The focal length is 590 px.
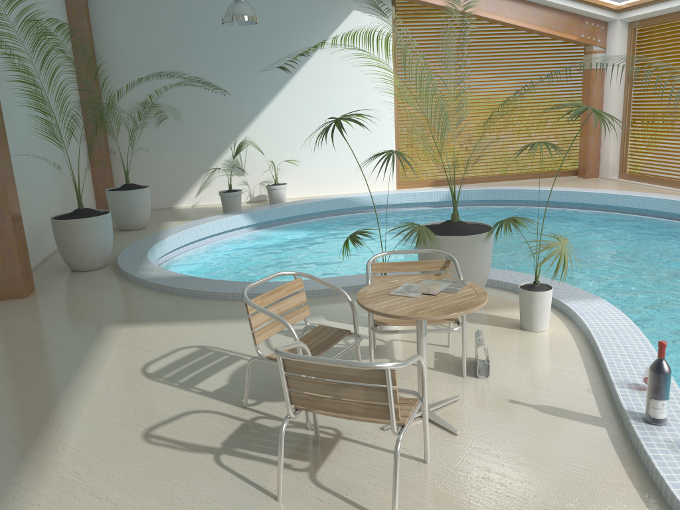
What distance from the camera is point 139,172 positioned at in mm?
10948

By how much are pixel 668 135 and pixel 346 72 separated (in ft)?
20.0

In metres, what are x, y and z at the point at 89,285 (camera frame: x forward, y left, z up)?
(6.32, 2.69, -0.32)

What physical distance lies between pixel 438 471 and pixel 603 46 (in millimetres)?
11314

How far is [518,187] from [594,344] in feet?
24.2

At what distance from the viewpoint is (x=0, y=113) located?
5750 millimetres

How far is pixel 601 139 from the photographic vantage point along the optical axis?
1212 cm

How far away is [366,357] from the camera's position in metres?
4.15

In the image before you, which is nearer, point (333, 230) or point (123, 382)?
point (123, 382)

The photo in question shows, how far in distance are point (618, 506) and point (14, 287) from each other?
5665mm

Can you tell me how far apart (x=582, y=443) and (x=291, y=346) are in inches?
62.2

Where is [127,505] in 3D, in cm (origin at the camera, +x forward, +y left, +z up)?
(271, 98, -115)

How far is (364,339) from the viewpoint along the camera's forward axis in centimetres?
447

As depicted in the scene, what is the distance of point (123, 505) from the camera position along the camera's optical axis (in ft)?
8.88

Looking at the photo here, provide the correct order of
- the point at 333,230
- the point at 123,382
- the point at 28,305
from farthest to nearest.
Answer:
the point at 333,230 → the point at 28,305 → the point at 123,382

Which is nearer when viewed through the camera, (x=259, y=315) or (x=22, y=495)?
(x=22, y=495)

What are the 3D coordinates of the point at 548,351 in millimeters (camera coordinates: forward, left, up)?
(4098, -1449, -672)

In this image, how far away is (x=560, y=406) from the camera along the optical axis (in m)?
3.37

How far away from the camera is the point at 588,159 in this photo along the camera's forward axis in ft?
40.0

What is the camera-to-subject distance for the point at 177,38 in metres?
10.5

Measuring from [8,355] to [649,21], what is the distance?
37.7ft

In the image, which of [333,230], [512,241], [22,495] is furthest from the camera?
[333,230]

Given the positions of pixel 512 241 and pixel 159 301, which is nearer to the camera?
pixel 159 301
